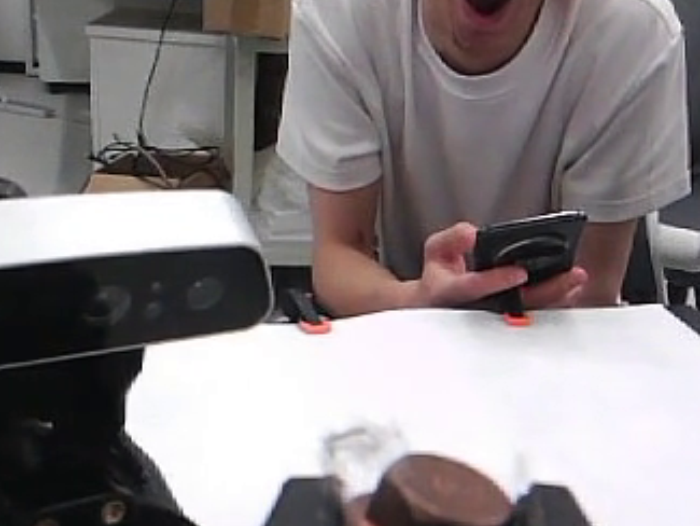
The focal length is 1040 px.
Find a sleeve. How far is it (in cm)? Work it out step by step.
Location: (328, 132)
Edges: (329, 33), (329, 188)
Apparent size = 188 - 33 = 155 px
Real size ≈ 14.4 cm
Distance from the camera = focal length × real size / apparent size = 1040 × 14.4 / 155 = 96.6 cm
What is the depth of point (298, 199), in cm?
207.3
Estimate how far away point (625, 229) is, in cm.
101.3
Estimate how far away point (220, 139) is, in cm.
235.0
